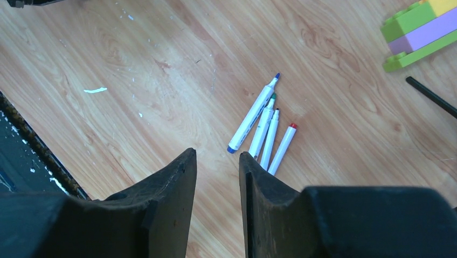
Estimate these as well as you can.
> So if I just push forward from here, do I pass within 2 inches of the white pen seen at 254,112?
No.
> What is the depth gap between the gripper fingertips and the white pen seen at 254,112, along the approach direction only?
10.9 centimeters.
